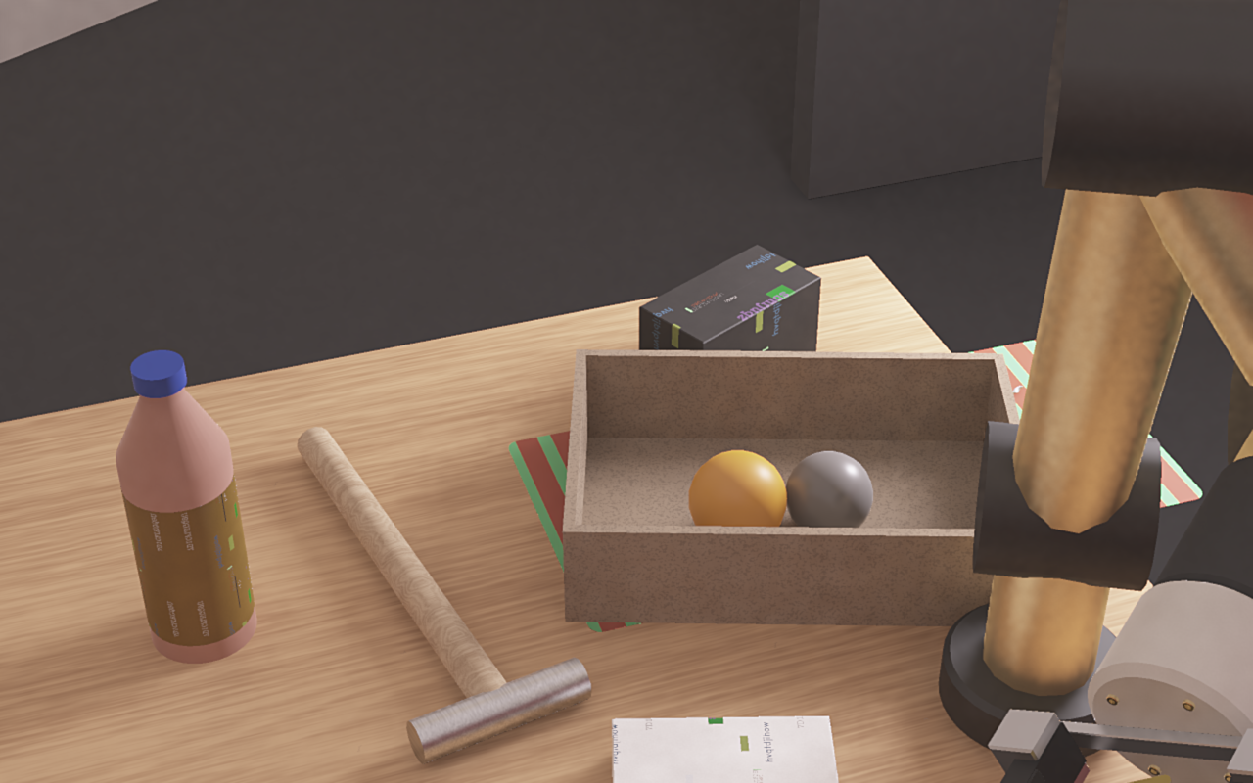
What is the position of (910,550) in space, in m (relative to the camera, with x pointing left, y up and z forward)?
(-0.176, -0.099, 1.165)

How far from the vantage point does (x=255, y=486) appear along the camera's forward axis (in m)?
1.320

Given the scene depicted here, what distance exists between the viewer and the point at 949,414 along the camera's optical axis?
1.342m

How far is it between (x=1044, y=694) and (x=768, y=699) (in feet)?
0.542

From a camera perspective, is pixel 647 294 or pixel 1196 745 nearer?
pixel 1196 745

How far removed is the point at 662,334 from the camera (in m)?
1.358

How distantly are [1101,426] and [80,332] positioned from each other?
7.664 ft

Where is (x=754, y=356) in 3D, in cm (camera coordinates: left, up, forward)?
(-9.0, 2.4, 131.7)

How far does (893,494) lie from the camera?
130.6cm

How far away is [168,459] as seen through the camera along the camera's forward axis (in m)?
1.091

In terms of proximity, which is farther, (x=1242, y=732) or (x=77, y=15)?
(x=77, y=15)

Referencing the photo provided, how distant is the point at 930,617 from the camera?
1197mm

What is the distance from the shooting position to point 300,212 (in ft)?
10.803

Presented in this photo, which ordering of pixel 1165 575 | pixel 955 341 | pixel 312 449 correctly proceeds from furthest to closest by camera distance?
pixel 955 341, pixel 312 449, pixel 1165 575

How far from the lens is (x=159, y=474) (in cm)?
109.2

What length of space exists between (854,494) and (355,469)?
1.172 feet

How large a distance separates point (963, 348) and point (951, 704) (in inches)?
73.57
